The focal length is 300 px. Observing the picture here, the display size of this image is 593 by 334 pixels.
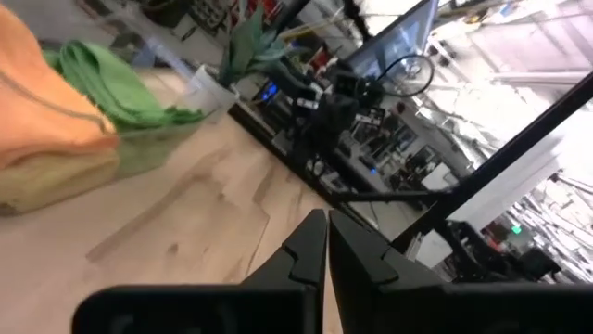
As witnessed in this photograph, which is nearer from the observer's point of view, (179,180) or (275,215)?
(179,180)

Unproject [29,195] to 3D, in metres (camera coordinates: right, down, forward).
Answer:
(-0.177, 0.017, 0.195)

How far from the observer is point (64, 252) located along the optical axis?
191 mm

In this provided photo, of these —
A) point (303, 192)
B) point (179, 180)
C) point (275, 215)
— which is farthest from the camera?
point (303, 192)

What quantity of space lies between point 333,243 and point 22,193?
21.9 cm

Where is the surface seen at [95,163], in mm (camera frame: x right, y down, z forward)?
(-150, -4, 219)

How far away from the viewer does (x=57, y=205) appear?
8.15 inches

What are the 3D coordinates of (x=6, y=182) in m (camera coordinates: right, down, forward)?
(-0.189, 0.008, 0.192)

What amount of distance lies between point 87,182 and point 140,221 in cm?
4.8

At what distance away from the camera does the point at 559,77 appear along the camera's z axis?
10.443ft

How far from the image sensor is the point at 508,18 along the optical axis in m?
3.123

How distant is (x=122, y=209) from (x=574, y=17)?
4.079 metres

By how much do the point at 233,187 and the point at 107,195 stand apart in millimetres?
156

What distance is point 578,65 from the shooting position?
3.063 meters

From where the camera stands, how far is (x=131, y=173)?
27.0 cm

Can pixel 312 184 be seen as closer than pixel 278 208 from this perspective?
No

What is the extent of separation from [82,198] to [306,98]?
468mm

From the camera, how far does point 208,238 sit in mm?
289

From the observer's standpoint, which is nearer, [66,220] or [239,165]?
[66,220]

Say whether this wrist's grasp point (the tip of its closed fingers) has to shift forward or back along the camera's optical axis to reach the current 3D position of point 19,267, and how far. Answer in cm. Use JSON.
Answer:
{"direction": "forward", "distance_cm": 6.0}

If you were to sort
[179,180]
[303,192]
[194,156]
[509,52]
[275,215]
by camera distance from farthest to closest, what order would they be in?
[509,52]
[303,192]
[275,215]
[194,156]
[179,180]

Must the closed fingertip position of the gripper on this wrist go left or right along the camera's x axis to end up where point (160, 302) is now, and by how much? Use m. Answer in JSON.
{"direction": "left", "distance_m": 0.026}

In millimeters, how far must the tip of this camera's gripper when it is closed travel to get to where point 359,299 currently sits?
42

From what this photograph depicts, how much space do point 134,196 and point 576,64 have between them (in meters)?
4.257

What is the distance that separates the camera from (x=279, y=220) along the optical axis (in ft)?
1.336

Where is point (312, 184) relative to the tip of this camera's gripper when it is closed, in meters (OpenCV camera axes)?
(0.016, 0.009, 0.466)

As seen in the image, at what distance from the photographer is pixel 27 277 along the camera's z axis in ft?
0.554
